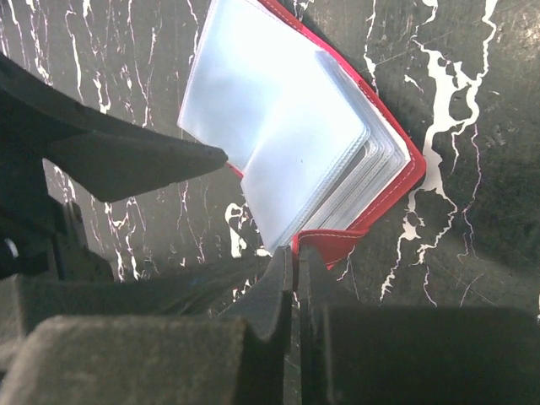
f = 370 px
Q1. Is point (x=94, y=258) out past 300 millimeters from the camera? Answer yes or no.
A1. no

Q2. Looking at this photo, what's the depth of point (x=494, y=126)?
A2. 143 millimeters or so.

Q3. When you look at this photo, can you tell me which of the two, point (x=385, y=26) or point (x=96, y=38), is positioned farther away from the camera that took it?
A3. I'd go with point (x=96, y=38).

Q4. Tell me whether point (x=508, y=276) is closer to the camera than point (x=383, y=263). Answer yes or no.
A4. yes

Q5. At what distance from the camera does point (x=88, y=218) appear?
A5. 467 millimeters from the camera.

